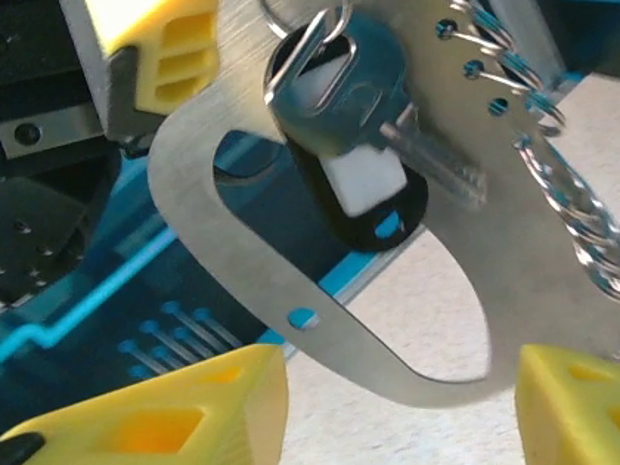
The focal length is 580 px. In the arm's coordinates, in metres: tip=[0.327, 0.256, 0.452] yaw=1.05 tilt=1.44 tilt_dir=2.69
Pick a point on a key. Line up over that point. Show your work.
Key: at (341, 92)
Spot straight below the gripper: below the image
Offset right in the image ≈ 0.005 m
Offset up in the image ≈ 0.042 m
Image right, in the arm's axes = (cos(yaw), sin(yaw)) = (cos(1.05), sin(1.05)) = (0.498, 0.867)
Image up, in the arm's axes = (-sin(yaw), cos(yaw)) = (-0.867, 0.498)
Move = offset right · image right + offset up · image up = 0.005 · (0.498, 0.867) + 0.042 · (-0.867, 0.498) = (-0.034, 0.025) m
Goal = tip + move = (0.327, 0.256) + (-0.034, 0.025) = (0.293, 0.281) m
Distance to move = √((-0.034)² + 0.025²) = 0.042 m
Lined up before moving (within 0.02 m)? 0.042 ≥ 0.02, so no
